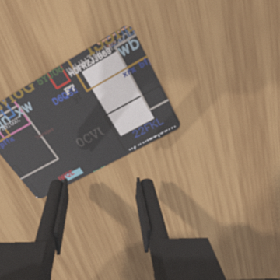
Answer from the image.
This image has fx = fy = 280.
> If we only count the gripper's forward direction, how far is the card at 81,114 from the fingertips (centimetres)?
2.0
